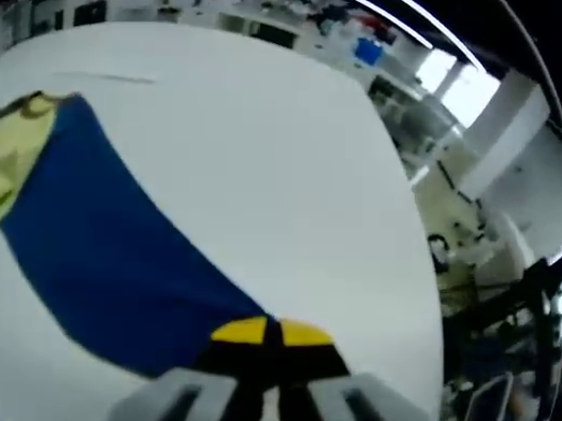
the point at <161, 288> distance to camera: 119 mm.
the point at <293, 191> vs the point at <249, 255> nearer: The point at <249, 255>.
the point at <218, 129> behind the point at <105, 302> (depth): 146 mm.
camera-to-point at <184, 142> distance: 213 mm.
